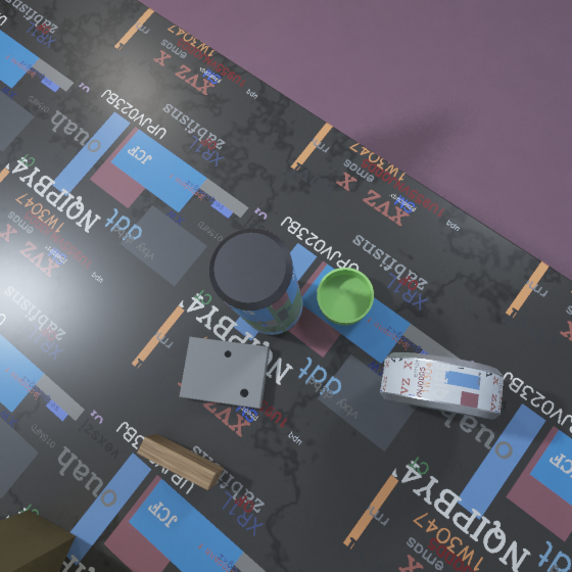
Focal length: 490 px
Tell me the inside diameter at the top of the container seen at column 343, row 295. About 4.4 cm.
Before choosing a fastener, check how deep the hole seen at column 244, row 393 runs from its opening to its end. About 0.9 cm.
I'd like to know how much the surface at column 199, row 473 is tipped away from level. About 1 degree.
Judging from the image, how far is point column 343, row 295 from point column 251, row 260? About 14.3 cm.
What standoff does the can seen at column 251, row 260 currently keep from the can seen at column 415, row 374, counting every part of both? About 7.7 cm.
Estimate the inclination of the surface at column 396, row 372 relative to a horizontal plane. About 57 degrees.
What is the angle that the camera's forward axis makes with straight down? About 13 degrees.
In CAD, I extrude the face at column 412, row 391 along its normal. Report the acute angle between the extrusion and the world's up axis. About 37 degrees.
